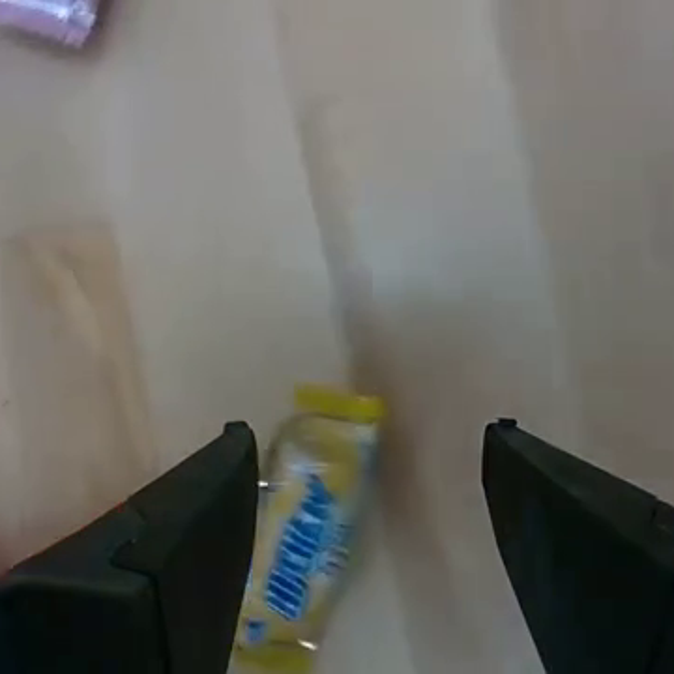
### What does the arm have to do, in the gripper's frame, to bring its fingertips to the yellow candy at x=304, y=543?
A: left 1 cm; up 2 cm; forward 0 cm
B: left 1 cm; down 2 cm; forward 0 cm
B

